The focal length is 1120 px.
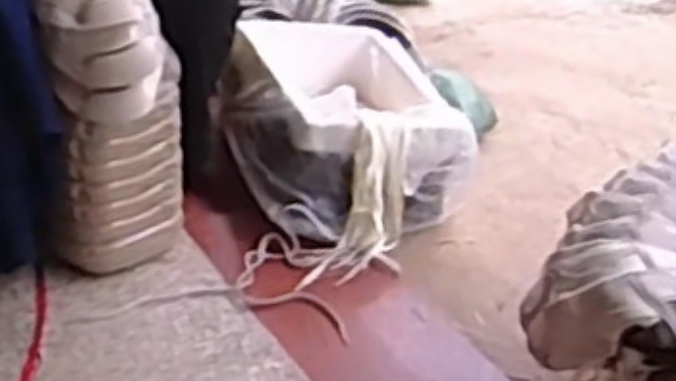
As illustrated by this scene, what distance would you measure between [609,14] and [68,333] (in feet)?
5.82

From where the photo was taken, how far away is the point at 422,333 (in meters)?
1.43

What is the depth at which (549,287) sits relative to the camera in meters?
1.16

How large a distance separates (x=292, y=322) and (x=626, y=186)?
1.482 feet

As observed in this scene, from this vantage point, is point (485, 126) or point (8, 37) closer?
point (8, 37)

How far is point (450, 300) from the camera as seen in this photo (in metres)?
1.52

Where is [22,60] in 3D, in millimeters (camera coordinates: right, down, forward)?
(-359, -147, 1302)

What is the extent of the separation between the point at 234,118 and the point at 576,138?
707 mm

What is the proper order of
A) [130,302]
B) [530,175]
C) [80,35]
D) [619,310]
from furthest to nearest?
[530,175] > [130,302] > [80,35] > [619,310]

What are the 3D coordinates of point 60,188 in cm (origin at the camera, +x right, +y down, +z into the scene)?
(-33.7, -0.2, 138.5)

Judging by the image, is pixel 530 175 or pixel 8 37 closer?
pixel 8 37

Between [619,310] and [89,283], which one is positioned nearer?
[619,310]

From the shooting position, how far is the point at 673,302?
1047 mm

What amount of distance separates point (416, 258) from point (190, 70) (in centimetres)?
41.1

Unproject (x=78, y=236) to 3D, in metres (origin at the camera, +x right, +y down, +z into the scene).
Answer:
(-0.330, 0.059, 1.442)

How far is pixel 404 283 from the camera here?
5.048ft

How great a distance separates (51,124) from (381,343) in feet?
1.56

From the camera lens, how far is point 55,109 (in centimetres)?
132.4

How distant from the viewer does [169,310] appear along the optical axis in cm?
144.1

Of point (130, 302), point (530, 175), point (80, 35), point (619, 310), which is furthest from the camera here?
point (530, 175)

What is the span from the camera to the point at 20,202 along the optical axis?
53.27 inches

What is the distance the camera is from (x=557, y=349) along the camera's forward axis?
3.780 feet

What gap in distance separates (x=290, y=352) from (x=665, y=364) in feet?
1.60
